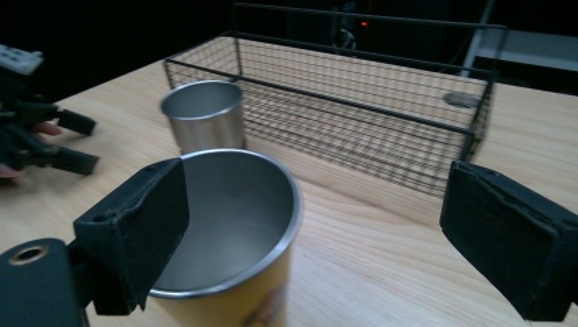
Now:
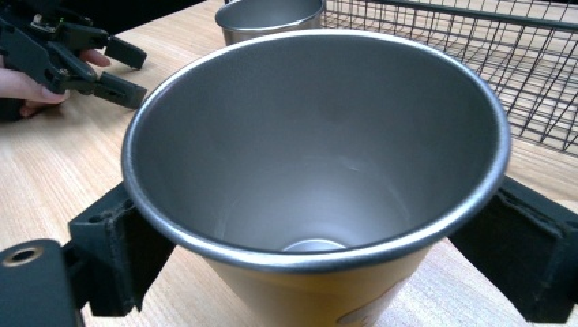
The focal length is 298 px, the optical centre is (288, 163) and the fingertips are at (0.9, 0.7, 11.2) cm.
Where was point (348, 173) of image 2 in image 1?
[250, 228]
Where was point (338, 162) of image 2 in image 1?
[243, 222]
